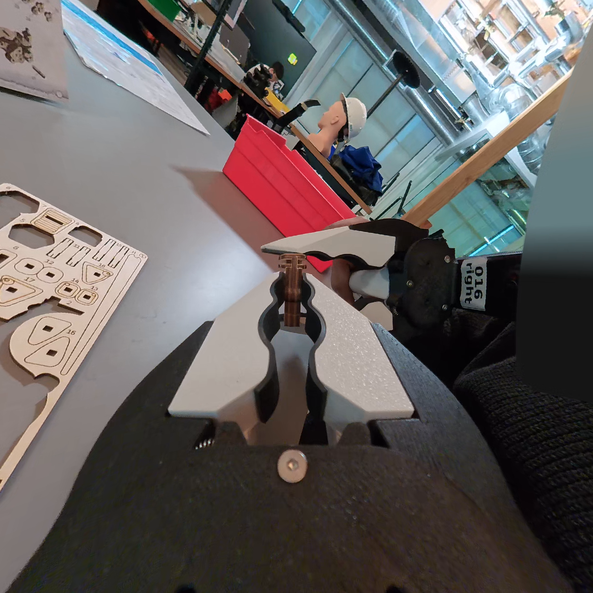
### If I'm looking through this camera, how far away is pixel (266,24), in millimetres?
approx. 4719mm

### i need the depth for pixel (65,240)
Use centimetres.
approx. 16.7cm

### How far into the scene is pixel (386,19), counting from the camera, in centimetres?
approx. 397.5cm

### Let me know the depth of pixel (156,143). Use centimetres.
approx. 35.2cm

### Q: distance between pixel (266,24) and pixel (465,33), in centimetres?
approx. 357.8cm

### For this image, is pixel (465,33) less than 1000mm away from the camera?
no

